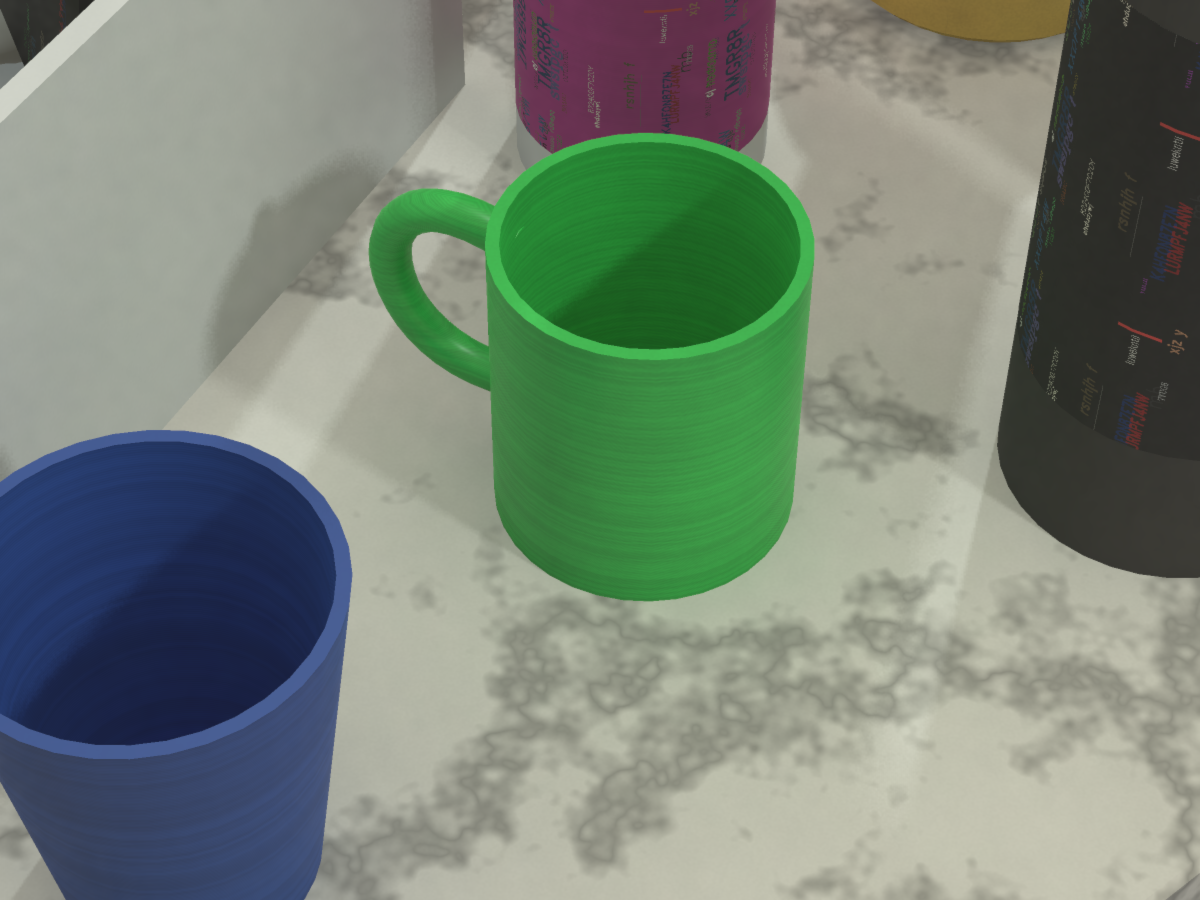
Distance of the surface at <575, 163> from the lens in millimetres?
586 mm
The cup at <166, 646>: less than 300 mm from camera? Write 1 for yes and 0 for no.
0
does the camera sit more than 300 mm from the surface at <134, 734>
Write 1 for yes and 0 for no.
1
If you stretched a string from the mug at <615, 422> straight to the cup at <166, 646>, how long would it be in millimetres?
104 mm
